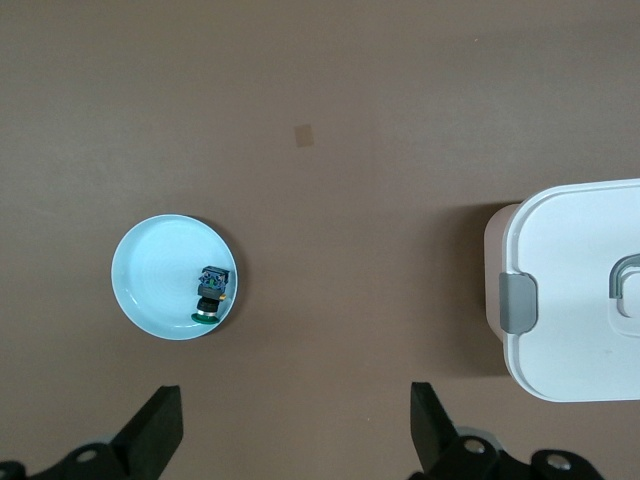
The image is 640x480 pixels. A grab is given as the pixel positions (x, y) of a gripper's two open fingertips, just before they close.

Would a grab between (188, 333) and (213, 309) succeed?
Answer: No

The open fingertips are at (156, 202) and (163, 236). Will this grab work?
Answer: Yes

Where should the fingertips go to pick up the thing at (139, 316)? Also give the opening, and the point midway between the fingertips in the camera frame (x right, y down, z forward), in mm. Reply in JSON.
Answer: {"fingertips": [[192, 305], [209, 337]], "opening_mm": 54, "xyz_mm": [-181, 115, 573]}

